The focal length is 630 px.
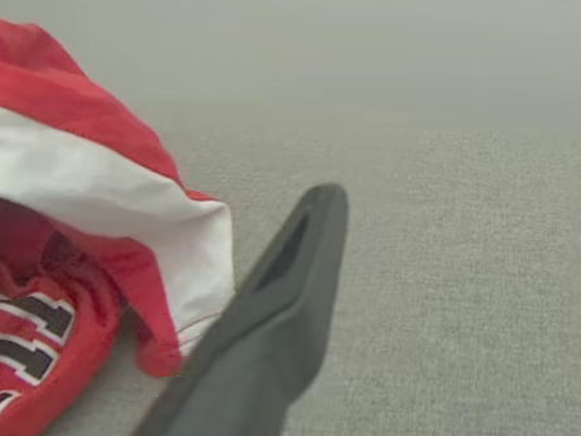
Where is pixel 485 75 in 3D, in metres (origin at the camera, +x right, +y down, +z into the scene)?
(0.218, -0.164, 0.696)

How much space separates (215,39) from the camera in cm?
79.1

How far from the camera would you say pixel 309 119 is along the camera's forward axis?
1.473 feet

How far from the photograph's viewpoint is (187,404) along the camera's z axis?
0.07m

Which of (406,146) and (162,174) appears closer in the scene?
(162,174)

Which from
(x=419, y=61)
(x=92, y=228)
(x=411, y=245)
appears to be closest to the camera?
(x=92, y=228)

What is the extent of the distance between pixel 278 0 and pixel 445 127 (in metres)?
0.38

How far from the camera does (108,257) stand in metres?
0.26

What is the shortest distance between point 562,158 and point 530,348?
0.550 ft

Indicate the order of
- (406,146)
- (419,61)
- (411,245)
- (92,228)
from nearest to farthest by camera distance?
(92,228)
(411,245)
(406,146)
(419,61)

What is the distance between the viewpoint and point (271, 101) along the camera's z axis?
81.4cm

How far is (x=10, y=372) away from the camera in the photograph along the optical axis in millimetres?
246

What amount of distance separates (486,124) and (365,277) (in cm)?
18.2

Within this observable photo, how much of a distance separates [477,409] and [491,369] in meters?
0.02

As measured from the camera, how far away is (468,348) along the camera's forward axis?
0.25m

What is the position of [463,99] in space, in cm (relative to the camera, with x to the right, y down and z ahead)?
(19.9, -13.9, 72.4)

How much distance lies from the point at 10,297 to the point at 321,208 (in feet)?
0.57

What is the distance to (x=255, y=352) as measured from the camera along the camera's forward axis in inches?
3.14

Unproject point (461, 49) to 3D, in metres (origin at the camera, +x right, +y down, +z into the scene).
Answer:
(0.188, -0.190, 0.687)

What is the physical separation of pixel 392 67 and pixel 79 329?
0.56m

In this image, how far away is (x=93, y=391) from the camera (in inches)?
10.49

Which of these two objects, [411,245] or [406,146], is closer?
[411,245]

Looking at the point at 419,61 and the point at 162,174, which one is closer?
the point at 162,174
